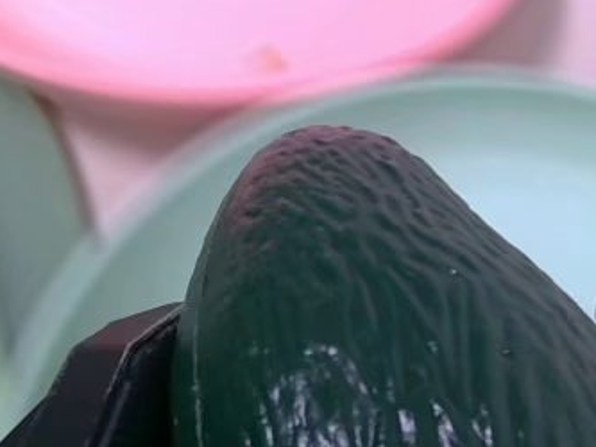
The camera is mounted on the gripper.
Could you check which is nearer to the camera, the spot at <473, 238> or the spot at <9, 213>? -> The spot at <473, 238>
Depth of the spot at <262, 356> from the viewer? -> Approximately 6.8 centimeters
From this vantage point, how far off is the spot at <595, 177>? -> Approximately 17.2 centimeters
What's the camera depth reading for the spot at <269, 290>? -> Approximately 7.3 centimeters
